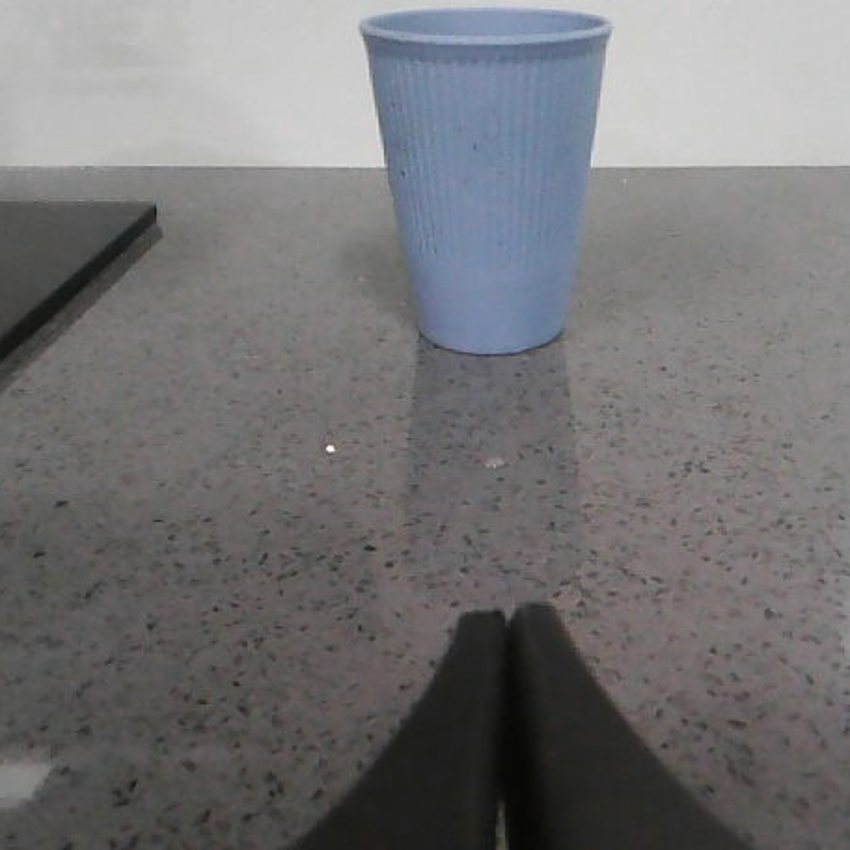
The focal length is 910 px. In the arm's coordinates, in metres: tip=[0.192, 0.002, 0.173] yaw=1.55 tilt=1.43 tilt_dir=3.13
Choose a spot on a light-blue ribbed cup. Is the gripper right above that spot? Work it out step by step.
Light-blue ribbed cup: pixel (487, 178)
Where the gripper would land: below the picture
Gap right in the picture ≈ -0.007 m
Gap up in the picture ≈ 0.201 m
Picture right, in the arm's axes = (cos(yaw), sin(yaw)) = (cos(1.55), sin(1.55)) = (0.021, 1.000)
Picture up, in the arm's axes = (-sin(yaw), cos(yaw)) = (-1.000, 0.021)
Move = gap right * picture right + gap up * picture up = -0.007 * (0.021, 1.000) + 0.201 * (-1.000, 0.021) = (-0.201, -0.003) m
Target = tip + move = (0.192, 0.002) + (-0.201, -0.003) = (-0.009, -0.001) m
Length of the move = sqrt((-0.201)^2 + (-0.003)^2) = 0.201 m
Lined up (within 0.02 m)? 0.201 >= 0.02, so no
